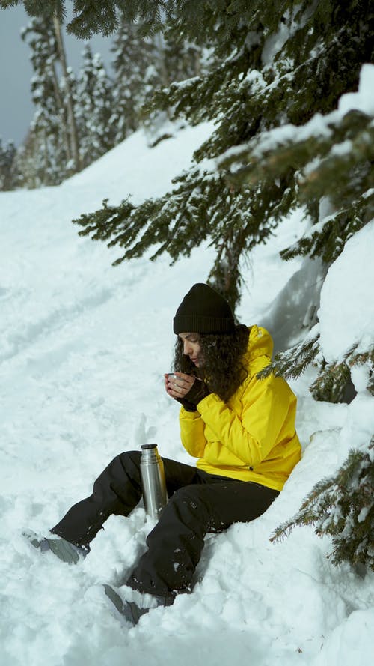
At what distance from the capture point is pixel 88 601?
2.58m

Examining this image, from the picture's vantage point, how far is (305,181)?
1.16m

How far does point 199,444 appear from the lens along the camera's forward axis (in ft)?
12.5

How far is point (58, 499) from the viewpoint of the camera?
432cm

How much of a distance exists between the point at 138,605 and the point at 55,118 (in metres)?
38.2

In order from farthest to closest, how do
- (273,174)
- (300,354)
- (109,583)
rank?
(109,583) > (300,354) > (273,174)

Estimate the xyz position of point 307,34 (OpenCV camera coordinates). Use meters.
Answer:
(0.90, -2.23, 3.93)

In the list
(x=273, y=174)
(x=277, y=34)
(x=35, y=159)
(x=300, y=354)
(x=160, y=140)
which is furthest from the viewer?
(x=35, y=159)

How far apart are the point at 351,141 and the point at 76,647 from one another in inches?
88.7

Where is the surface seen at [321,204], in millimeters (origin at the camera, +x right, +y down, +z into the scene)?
(1205, -1148, 4715)

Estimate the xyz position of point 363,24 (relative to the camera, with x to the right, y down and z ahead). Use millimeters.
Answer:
(1289, -2255, 3844)

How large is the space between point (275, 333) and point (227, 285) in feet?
3.84

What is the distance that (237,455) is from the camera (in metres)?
3.17

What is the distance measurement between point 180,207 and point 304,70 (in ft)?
4.42

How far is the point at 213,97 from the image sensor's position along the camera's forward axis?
14.6 ft

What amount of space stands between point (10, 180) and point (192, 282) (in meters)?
59.7

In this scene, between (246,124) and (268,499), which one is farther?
(246,124)

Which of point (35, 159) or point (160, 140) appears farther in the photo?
point (35, 159)

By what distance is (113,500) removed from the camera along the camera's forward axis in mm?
3479

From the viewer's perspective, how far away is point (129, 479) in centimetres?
357

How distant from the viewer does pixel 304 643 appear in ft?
7.66

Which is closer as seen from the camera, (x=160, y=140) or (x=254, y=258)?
(x=254, y=258)

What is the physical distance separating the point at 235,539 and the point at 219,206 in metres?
2.61
